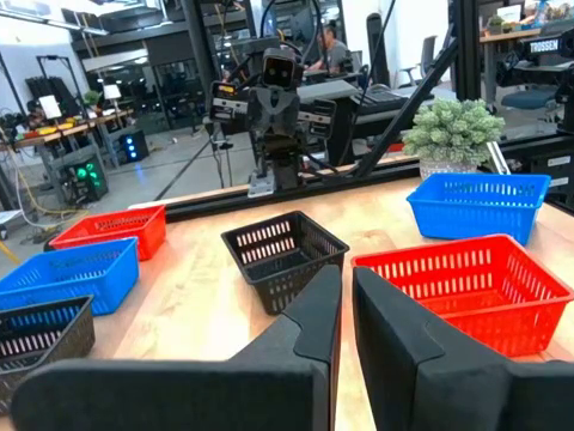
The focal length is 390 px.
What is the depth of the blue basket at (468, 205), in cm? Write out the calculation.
Real size: about 13.9 cm
Opposite edges: (411, 207), (537, 210)
Size in pixels = sqrt((537 - 411)^2 + (210 - 207)^2) = 126 px
Depth = focal length * real size / size in pixels = 390 * 13.9 / 126 = 43.0 cm
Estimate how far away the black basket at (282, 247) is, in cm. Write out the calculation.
Real size: about 12.0 cm
Opposite edges: (245, 277), (321, 228)
Size in pixels = sqrt((321 - 245)^2 + (277 - 228)^2) = 90 px
Depth = focal length * real size / size in pixels = 390 * 12.0 / 90 = 52.0 cm
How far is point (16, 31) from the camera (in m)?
3.87
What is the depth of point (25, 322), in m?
0.41
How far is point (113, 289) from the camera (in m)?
0.47
